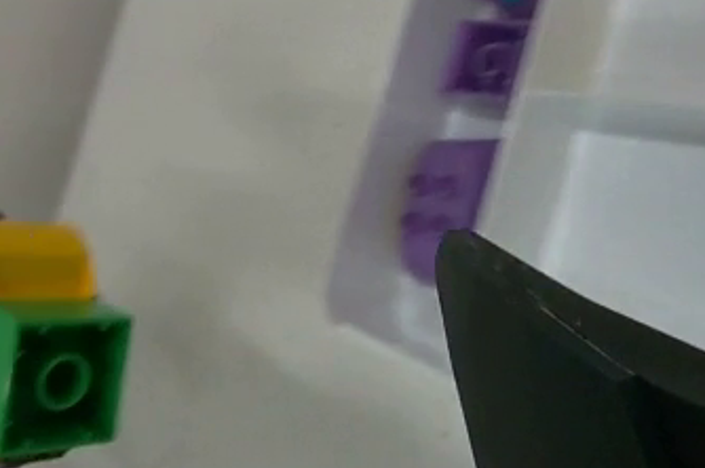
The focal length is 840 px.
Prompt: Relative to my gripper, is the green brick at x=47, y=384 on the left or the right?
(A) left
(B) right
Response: A

